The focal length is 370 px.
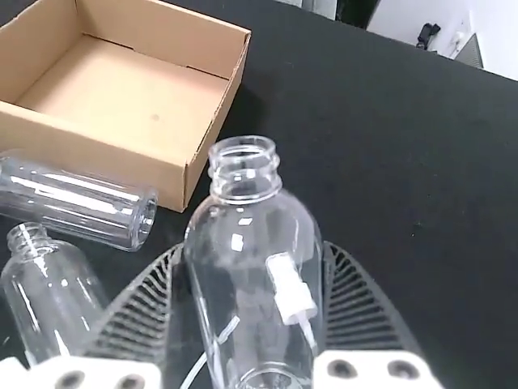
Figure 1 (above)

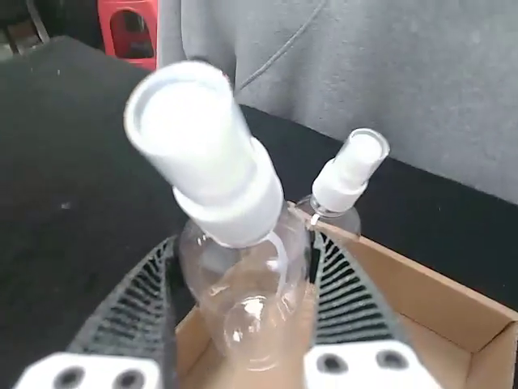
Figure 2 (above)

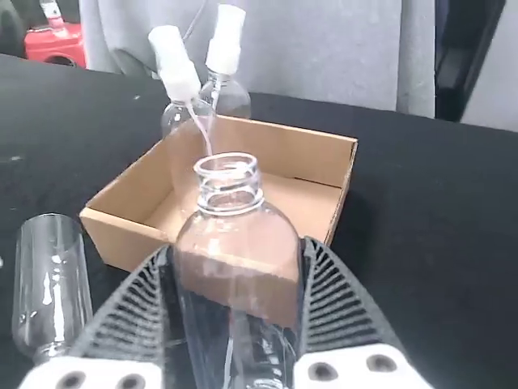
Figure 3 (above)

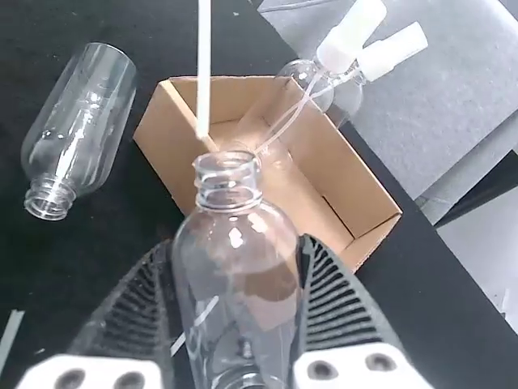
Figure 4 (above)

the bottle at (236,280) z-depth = 0.105m.
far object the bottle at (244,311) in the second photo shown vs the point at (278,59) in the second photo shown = The point at (278,59) in the second photo shown.
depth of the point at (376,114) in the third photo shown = 0.401m.
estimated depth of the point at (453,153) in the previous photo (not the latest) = 0.342m.
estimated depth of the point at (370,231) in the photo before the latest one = 0.278m.
